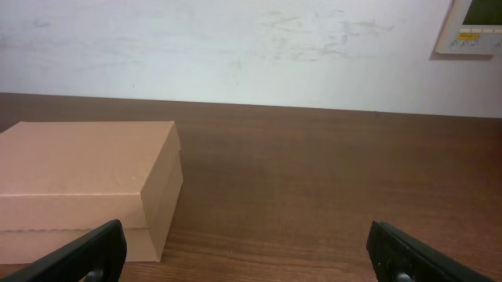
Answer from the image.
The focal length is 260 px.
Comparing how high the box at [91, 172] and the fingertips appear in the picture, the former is higher.
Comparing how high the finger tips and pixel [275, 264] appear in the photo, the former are higher.
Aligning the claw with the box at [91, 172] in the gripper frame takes 5.8 inches left and 2.1 inches down.
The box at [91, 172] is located 7.9 inches from the end effector's fingertips.
